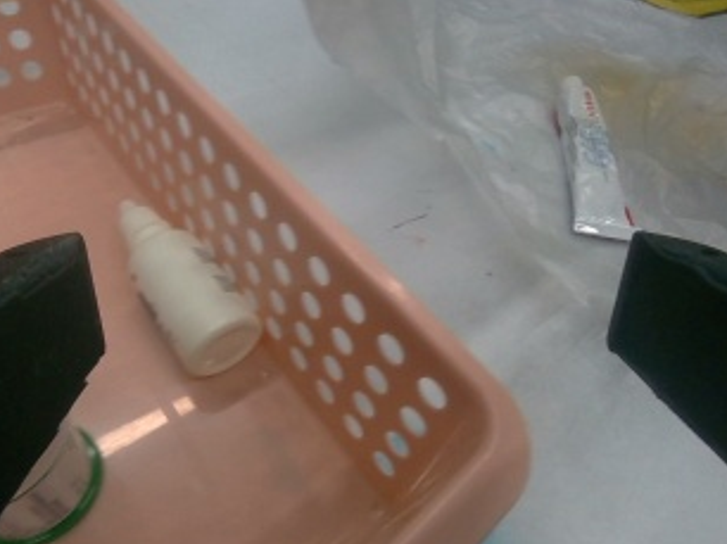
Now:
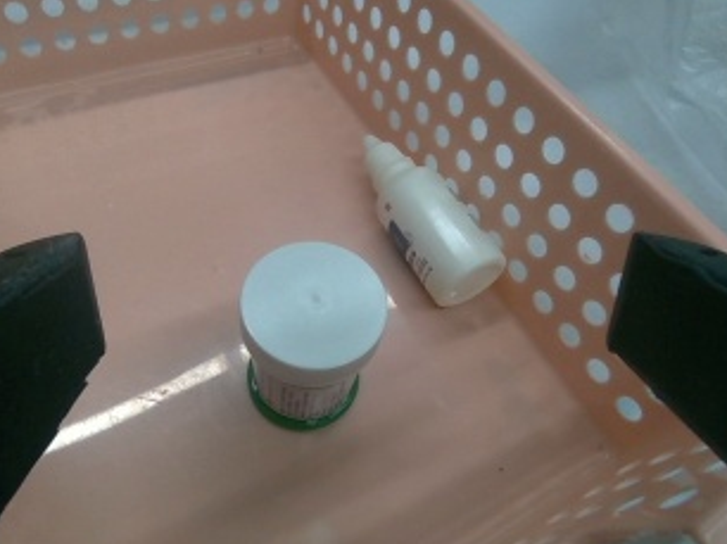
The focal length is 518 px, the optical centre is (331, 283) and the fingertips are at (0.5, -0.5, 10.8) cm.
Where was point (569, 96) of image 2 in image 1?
[265, 151]
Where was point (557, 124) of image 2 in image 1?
[253, 180]
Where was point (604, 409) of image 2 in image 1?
[368, 465]
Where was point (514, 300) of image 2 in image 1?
[280, 358]
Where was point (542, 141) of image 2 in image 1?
[249, 196]
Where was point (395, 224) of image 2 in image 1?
[142, 295]
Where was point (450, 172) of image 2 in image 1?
[203, 232]
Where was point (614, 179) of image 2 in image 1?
[304, 231]
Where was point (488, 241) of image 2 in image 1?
[231, 302]
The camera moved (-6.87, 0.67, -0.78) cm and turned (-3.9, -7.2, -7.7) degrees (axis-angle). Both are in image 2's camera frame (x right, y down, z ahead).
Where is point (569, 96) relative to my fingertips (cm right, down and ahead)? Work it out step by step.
In image 1: (265, 151)
Lens distortion: small
Corrected for the turn = (265, 151) rotated by (3.9, 7.2, 7.7) degrees = (350, 110)
Shift in x = 350 - 569 = -219 px
Pixels from centre = 350 - 331 = 19 px
Depth = (focal length · move right - pixels from centre · move ahead) / shift = (518 · (-6.87) - 19 · (-0.78)) / (-219) = (-3558.66 - (-14.82)) / (-219) = -3543.84 / (-219) = 16.2 cm
Right of the camera = (x - centre x) · depth / focal length = (569 - 331) · 16.2 / 518 = 7.4 cm
Down from the camera = (y - centre y) · depth / focal length = (96 - 283) · 16.2 / 518 = -5.8 cm
From the fingertips = (right, down, depth) - fingertips = (7.4, -5.8, 16.2) - (0.5, -0.5, 10.8) = (6.9, -5.3, 5.4) cm
Between the fingers? no
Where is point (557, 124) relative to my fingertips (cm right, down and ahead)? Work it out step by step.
In image 1: (253, 180)
Lens distortion: small
Corrected for the turn = (253, 180) rotated by (3.9, 7.2, 7.7) degrees = (335, 139)
Shift in x = 335 - 557 = -222 px
Pixels from centre = 335 - 331 = 4 px
Depth = (focal length · move right - pixels from centre · move ahead) / shift = (518 · (-6.87) - 4 · (-0.78)) / (-222) = (-3558.66 - (-3.12)) / (-222) = -3555.54 / (-222) = 16.0 cm
Right of the camera = (x - centre x) · depth / focal length = (557 - 331) · 16.0 / 518 = 7.0 cm
Down from the camera = (y - centre y) · depth / focal length = (124 - 283) · 16.0 / 518 = -4.9 cm
From the fingertips = (right, down, depth) - fingertips = (7.0, -4.9, 16.0) - (0.5, -0.5, 10.8) = (6.5, -4.4, 5.2) cm
Between the fingers? no
